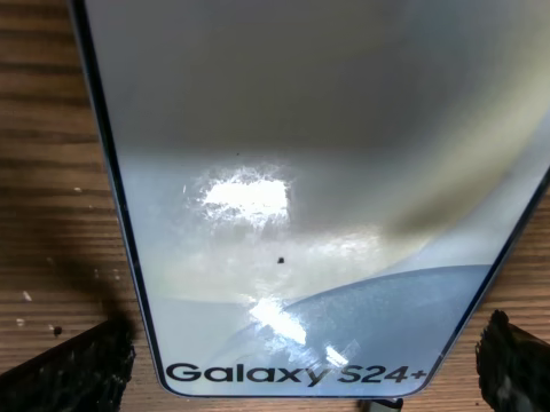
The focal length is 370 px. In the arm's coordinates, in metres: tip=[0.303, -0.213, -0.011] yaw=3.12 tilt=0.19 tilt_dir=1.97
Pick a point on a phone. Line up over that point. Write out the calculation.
Phone: at (338, 135)
Where the gripper would land: (306, 338)
Gap right in the image ≈ 0.006 m
Gap up in the image ≈ 0.056 m
Image right, in the arm's axes = (cos(yaw), sin(yaw)) = (cos(3.12), sin(3.12)) = (-1.000, 0.022)
Image up, in the arm's axes = (-sin(yaw), cos(yaw)) = (-0.022, -1.000)
Move = gap right × image right + gap up × image up = 0.006 × (-1.000, 0.022) + 0.056 × (-0.022, -1.000) = (-0.007, -0.056) m
Target = tip + move = (0.303, -0.213) + (-0.007, -0.056) = (0.296, -0.269) m
Distance to move = √((-0.007)² + (-0.056)²) = 0.056 m
Already lined up (within 0.02 m)? 0.056 ≥ 0.02, so no
